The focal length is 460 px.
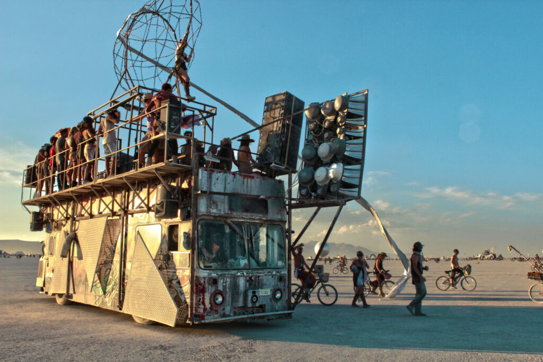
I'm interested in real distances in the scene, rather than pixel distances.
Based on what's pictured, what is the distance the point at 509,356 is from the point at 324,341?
3291mm

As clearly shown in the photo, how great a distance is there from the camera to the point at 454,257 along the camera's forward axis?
20.1 metres

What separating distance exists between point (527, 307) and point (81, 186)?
562 inches

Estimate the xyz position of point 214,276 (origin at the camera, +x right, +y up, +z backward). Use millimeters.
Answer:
(-1211, -2027, -9711)

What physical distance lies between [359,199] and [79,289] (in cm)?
869

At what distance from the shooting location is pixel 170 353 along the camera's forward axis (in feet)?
25.8

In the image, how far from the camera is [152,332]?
984cm

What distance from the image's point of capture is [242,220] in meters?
10.5

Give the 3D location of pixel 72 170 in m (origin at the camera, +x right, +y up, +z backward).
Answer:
(-6.24, 0.33, -14.33)

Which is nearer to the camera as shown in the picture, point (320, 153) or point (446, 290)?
point (320, 153)

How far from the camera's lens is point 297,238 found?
12398 mm

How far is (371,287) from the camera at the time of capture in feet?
60.8

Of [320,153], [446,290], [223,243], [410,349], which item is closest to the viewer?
[410,349]

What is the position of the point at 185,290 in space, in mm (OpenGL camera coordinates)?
(-1798, -2305, -9602)

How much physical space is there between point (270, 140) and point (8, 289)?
15.0 m

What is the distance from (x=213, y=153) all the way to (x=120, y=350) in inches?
206

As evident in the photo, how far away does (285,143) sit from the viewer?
12773 millimetres

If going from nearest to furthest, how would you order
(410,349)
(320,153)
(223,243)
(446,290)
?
(410,349) < (223,243) < (320,153) < (446,290)

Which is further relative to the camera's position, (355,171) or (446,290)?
(446,290)

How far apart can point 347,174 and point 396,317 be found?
14.2 feet

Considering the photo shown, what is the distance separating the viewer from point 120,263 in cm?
1168

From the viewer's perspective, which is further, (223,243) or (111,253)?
(111,253)

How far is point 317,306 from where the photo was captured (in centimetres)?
1512
